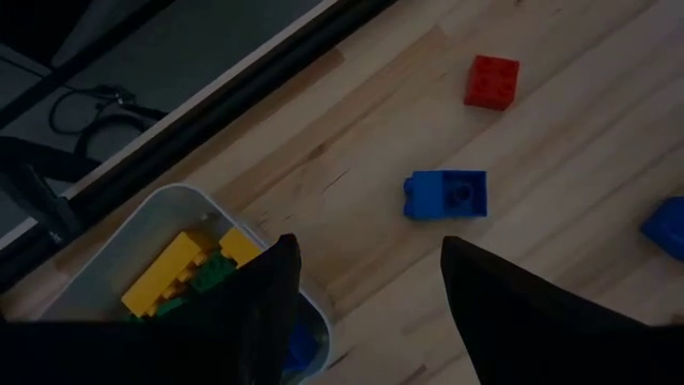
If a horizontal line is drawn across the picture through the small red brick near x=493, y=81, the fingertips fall below it.
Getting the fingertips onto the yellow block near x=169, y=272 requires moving 131 millimetres to the left, 75 millimetres down and 107 millimetres forward.
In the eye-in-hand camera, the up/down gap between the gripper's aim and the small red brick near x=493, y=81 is 48 millimetres up.
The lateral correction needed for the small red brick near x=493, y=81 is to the right.
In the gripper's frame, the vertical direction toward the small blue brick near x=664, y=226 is down.
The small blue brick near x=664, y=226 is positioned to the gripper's right.
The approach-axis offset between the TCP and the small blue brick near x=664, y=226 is 113 millimetres.
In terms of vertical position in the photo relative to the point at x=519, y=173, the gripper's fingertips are further down.
